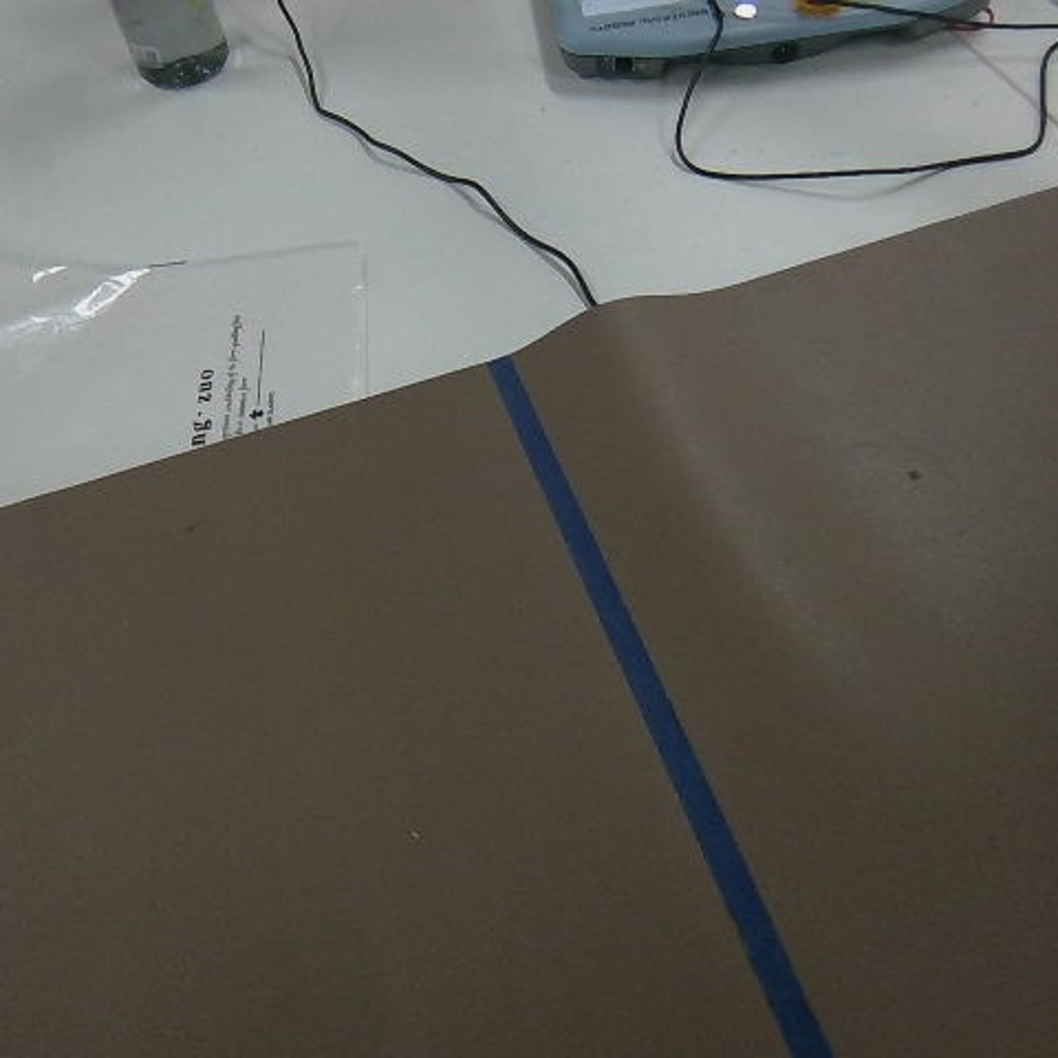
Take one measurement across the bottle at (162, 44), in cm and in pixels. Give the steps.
Actual span: about 6.8 cm
Opposite edges: (128, 44), (225, 44)
Span in pixels = 225 - 128 = 97 px
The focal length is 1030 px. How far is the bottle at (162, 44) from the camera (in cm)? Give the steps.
Depth = focal length * actual span / span in pixels = 1030 * 6.8 / 97 = 72.2 cm
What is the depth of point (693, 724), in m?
0.320
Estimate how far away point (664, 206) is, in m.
0.627
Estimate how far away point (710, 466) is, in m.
0.377
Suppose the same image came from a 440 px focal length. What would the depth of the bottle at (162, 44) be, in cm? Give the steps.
Depth = focal length * actual span / span in pixels = 440 * 6.8 / 97 = 30.8 cm
